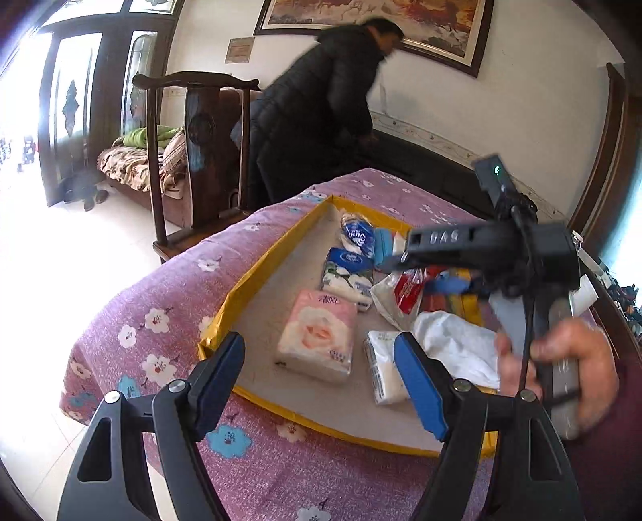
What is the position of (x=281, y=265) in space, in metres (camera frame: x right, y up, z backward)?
(-0.041, 0.005, -0.261)

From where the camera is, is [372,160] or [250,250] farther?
[372,160]

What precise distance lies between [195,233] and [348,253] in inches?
25.11

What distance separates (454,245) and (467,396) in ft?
0.36

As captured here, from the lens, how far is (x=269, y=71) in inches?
63.29

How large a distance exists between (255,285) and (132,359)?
12.4cm

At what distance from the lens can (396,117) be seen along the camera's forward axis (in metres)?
1.49

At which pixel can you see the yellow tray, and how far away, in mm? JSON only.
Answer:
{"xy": [257, 273], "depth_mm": 204}

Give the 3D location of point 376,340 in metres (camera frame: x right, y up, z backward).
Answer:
(0.047, -0.059, -0.197)

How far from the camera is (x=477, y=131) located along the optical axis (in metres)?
1.29

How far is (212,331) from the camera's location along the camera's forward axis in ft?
0.47

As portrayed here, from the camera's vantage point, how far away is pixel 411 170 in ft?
4.76

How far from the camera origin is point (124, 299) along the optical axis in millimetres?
168

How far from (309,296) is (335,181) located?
40.7 cm

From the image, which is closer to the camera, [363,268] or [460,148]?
[363,268]

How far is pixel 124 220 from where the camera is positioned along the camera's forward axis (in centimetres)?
140.2

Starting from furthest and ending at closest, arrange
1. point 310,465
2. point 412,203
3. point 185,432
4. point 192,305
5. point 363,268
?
point 412,203 → point 363,268 → point 192,305 → point 310,465 → point 185,432

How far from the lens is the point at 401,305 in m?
0.23
